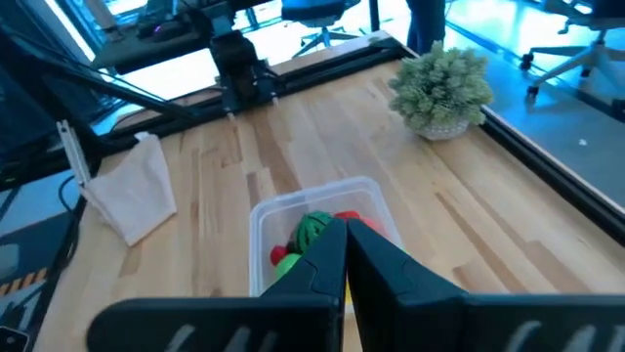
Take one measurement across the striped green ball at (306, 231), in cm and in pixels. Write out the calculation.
Physical size ≈ 5.3 cm
Opposite edges: (295, 245), (322, 212)
Size in the image = √((322 - 295)² + (245 - 212)²) = 43 px
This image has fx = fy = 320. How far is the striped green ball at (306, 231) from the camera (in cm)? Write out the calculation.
Distance = focal length × physical size / size in the image = 320 × 5.3 / 43 = 39.4 cm
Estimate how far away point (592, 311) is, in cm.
3.5
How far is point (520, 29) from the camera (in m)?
2.45
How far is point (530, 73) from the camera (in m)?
2.10
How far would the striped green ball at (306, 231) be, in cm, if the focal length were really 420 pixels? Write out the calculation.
Distance = focal length × physical size / size in the image = 420 × 5.3 / 43 = 51.8 cm
